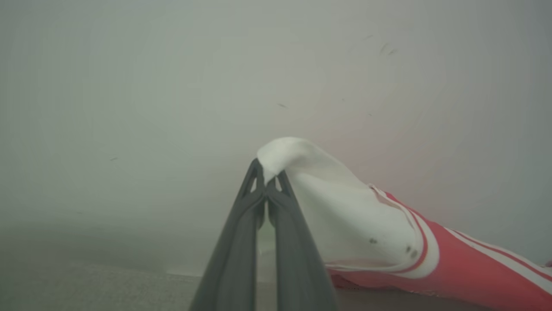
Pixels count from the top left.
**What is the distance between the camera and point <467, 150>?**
0.310 m

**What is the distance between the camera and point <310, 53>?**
0.256 m

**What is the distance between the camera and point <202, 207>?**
0.336 m

